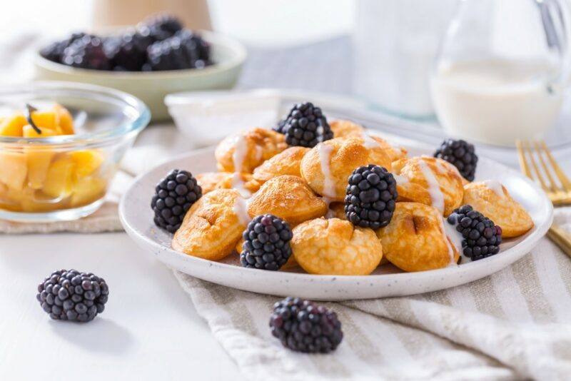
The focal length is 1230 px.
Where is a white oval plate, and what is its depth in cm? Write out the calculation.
Pixel: (326, 283)
Edge pixels: (126, 230), (529, 247)
Apparent size = √((529 - 126)² + (247 - 230)²) = 403 px
Real size ≈ 17.7 cm
Depth = focal length · real size / apparent size = 1230 · 17.7 / 403 = 54.0 cm
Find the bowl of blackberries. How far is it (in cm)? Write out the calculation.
Pixel: (145, 61)
Edge pixels: (36, 59), (243, 61)
Apparent size = √((243 - 36)² + (61 - 59)²) = 207 px
Real size ≈ 13.8 cm
Depth = focal length · real size / apparent size = 1230 · 13.8 / 207 = 82.0 cm
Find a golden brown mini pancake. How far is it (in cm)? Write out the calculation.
Pixel: (338, 165)
Edge pixels: (303, 178), (382, 148)
Apparent size = √((382 - 303)² + (178 - 148)²) = 85 px
Real size ≈ 3.9 cm
Depth = focal length · real size / apparent size = 1230 · 3.9 / 85 = 56.4 cm
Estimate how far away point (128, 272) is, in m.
0.584
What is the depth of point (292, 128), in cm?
61.2
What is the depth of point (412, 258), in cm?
54.2
